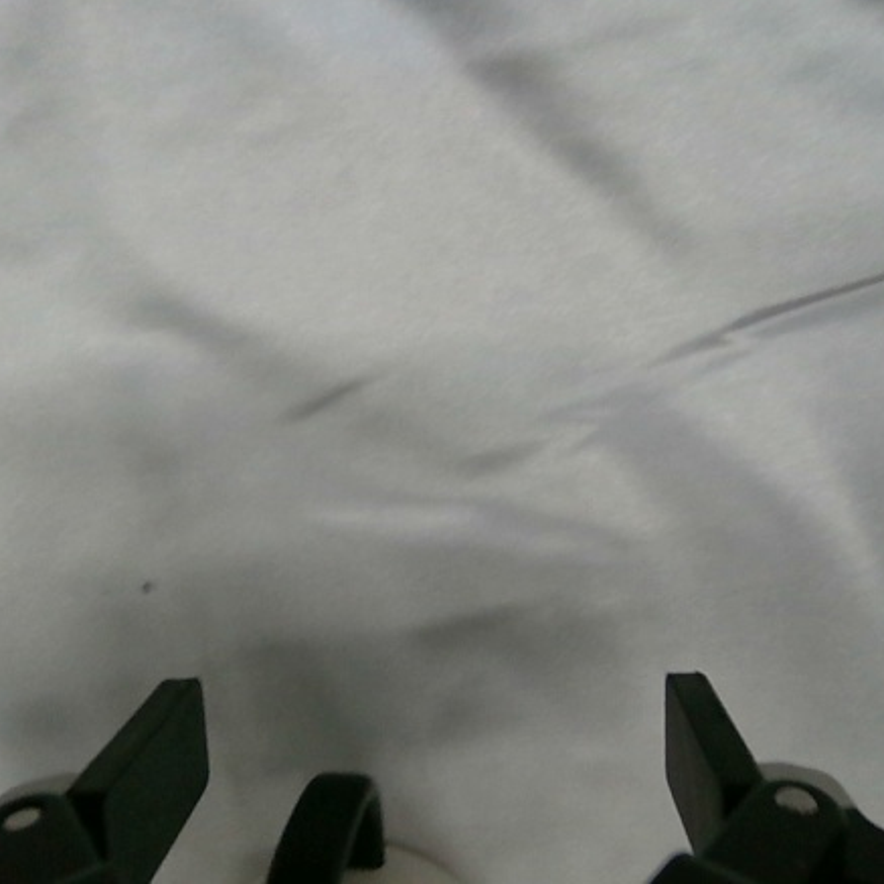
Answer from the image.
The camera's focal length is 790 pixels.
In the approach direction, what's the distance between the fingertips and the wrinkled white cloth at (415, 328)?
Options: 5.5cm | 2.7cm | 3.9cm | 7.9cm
5.5cm
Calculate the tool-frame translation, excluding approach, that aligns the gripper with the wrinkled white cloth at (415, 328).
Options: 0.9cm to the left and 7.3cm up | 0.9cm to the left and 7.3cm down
0.9cm to the left and 7.3cm up
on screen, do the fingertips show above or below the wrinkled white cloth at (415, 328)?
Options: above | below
below
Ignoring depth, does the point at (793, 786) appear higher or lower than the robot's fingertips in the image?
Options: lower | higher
lower
